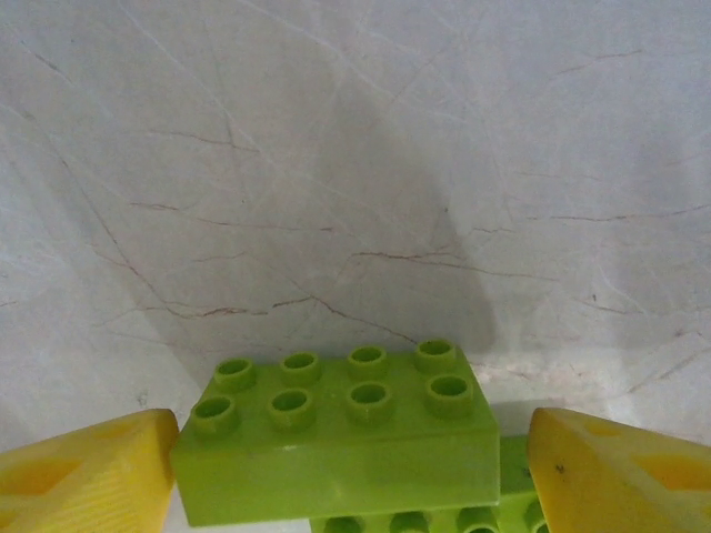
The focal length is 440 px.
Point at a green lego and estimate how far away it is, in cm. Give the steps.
Location: (367, 432)
Edge pixels: (176, 444), (494, 419)
Apparent size = sqrt((494 - 176)^2 + (444 - 419)^2) = 319 px
Real size: about 6.2 cm
Depth = focal length * real size / apparent size = 440 * 6.2 / 319 = 8.6 cm
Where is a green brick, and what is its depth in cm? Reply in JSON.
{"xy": [517, 515], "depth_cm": 10.1}
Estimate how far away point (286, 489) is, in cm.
8.4
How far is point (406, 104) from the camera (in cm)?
9.3
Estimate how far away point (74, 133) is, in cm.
9.5
